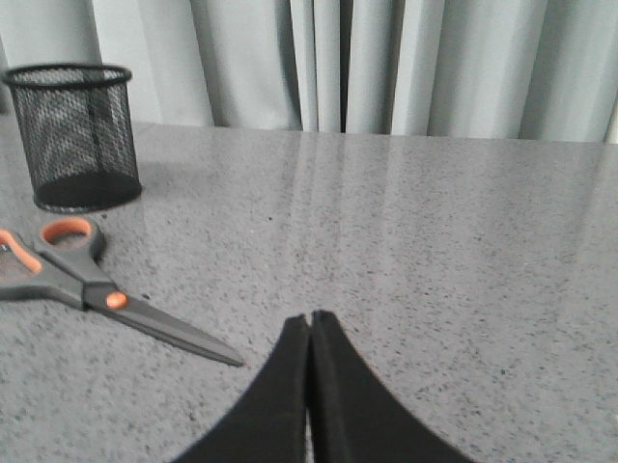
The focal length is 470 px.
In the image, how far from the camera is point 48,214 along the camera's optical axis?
36.4 centimetres

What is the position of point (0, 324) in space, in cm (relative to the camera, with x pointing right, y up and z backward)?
(-16.2, -5.3, -24.7)

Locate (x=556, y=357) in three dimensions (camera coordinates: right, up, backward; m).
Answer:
(0.121, -0.067, -0.236)

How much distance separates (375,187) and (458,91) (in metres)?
0.258

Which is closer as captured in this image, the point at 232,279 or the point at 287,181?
the point at 232,279

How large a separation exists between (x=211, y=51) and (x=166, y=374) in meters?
0.481

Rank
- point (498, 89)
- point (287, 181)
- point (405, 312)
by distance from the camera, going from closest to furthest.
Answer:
1. point (405, 312)
2. point (287, 181)
3. point (498, 89)

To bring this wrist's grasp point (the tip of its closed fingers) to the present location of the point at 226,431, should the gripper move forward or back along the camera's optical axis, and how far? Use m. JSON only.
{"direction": "back", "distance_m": 0.049}

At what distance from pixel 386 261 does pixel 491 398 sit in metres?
0.120

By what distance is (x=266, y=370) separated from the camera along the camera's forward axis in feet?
0.282

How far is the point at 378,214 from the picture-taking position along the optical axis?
38.2cm

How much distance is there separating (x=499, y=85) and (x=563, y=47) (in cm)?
8.3

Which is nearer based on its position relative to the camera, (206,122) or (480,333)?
(480,333)

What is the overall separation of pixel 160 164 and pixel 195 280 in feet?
0.729

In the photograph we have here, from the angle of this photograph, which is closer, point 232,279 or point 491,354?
point 491,354

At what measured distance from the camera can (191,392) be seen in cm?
21.0

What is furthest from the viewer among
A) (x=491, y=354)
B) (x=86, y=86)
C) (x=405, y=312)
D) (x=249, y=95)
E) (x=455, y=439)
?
(x=249, y=95)

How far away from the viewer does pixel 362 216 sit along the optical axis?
37.8cm

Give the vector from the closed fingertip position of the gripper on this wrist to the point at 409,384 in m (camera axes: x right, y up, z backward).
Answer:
(0.044, -0.043, -0.100)

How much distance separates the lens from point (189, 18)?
0.567m

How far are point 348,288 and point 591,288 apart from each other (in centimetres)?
14.9

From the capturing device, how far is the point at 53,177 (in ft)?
1.184

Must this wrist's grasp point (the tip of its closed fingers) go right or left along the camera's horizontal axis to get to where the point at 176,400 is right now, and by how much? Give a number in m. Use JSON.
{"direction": "left", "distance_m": 0.059}

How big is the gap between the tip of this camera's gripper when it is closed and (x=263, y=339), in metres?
0.131

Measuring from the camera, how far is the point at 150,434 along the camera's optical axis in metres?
0.190

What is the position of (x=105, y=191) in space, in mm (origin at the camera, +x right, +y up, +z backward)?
(-163, 24, -375)

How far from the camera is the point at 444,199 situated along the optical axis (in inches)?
16.35
